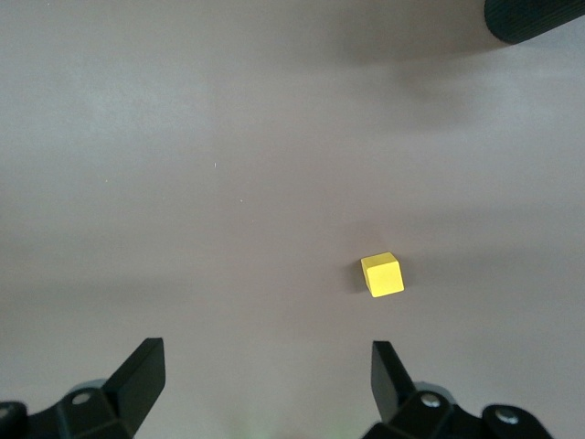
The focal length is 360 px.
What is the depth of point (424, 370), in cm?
62.0
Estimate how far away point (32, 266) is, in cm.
58.5
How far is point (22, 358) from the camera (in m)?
0.622
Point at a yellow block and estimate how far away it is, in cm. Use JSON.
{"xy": [382, 274], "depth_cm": 53.3}
